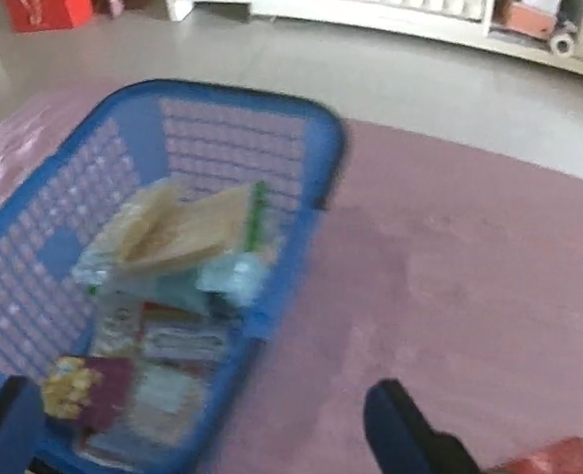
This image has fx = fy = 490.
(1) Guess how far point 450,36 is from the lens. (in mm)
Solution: Depth: 1436 mm.
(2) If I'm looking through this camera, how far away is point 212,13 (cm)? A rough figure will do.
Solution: Estimated at 168 cm.
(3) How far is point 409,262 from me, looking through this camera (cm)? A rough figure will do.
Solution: About 38 cm from the camera.
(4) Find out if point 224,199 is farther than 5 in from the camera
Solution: Yes.
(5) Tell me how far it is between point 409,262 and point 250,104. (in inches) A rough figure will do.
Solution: Roughly 7 in in a straight line.
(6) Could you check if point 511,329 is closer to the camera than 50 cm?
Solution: Yes.
